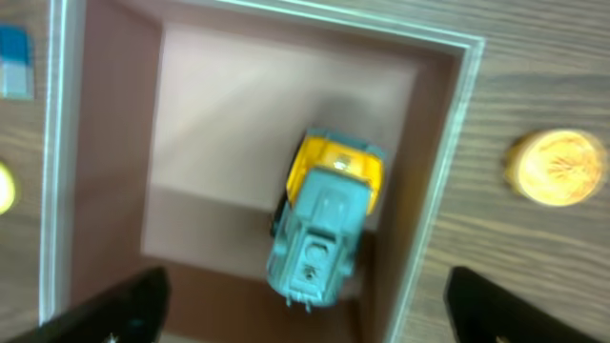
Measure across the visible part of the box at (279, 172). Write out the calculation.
True size ≈ 20.5 cm
Opposite edges: (45, 163), (445, 180)
Apparent size = √((445 - 45)² + (180 - 163)²) = 400 px
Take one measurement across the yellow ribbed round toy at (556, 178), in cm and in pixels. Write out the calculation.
True size ≈ 5.1 cm
Opposite edges: (556, 130), (556, 205)
Apparent size = 205 - 130 = 75 px
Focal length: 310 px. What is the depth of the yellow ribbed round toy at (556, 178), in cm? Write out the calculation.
Distance from the camera = focal length × true size / apparent size = 310 × 5.1 / 75 = 21.1 cm
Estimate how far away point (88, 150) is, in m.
0.17
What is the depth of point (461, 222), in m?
0.24
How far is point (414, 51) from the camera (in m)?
0.21
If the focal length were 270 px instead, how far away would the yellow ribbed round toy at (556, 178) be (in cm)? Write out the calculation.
Distance from the camera = focal length × true size / apparent size = 270 × 5.1 / 75 = 18.4 cm
